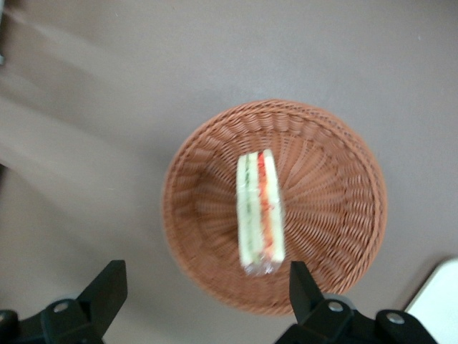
[INFO] fingers-to-tray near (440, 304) vertical offset, gripper frame: 18.2 cm down
[INFO] fingertips to the basket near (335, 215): 28.2 cm
[INFO] tool tip to the sandwich: 16.1 cm
[INFO] the tray offset from the gripper tips along pointing direction: 22.4 cm
[INFO] the tray lateral side vs the fingertips: Right
